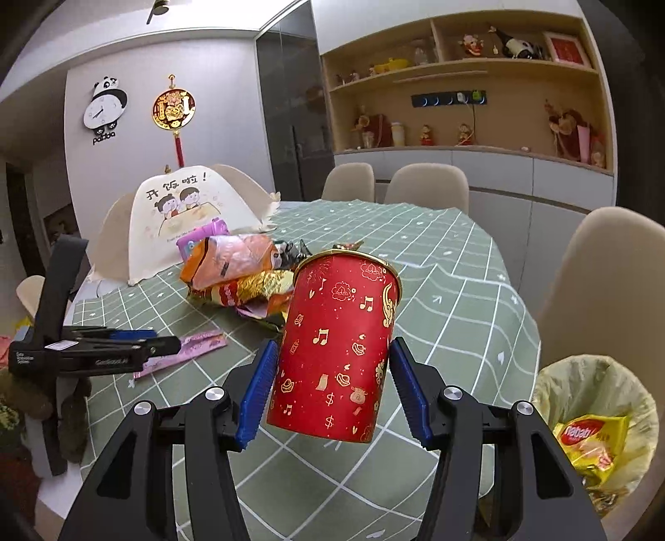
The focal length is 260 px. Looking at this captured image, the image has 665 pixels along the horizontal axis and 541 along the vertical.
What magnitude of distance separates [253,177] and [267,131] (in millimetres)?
455

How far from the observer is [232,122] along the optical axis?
5.947ft

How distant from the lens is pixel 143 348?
160 mm

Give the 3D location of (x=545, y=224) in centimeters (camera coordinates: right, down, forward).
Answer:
(93.5, -24.2, 83.1)

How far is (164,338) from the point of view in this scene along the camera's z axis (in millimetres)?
198

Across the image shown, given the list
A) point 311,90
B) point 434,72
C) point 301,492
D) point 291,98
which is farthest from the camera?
point 291,98

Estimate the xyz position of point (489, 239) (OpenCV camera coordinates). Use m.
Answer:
(0.307, -0.080, 0.434)

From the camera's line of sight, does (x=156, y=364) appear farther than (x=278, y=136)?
No

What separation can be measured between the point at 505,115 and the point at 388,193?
2.751 feet

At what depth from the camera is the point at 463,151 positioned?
100.2 cm

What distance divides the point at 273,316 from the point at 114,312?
36.0 centimetres

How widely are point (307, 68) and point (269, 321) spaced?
197.7cm

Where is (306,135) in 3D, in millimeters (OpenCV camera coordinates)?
(-200, -1090, 1725)

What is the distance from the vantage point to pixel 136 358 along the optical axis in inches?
5.56

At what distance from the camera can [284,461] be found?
0.437ft

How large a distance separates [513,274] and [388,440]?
123.3cm

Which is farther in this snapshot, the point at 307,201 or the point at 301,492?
the point at 307,201

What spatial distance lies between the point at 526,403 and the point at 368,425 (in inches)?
2.52

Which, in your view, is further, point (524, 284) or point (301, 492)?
point (524, 284)

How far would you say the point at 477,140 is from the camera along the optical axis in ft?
3.648

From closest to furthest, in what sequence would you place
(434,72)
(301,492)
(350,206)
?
(301,492), (350,206), (434,72)

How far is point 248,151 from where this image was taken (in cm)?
200.7

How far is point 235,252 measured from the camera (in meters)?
0.260
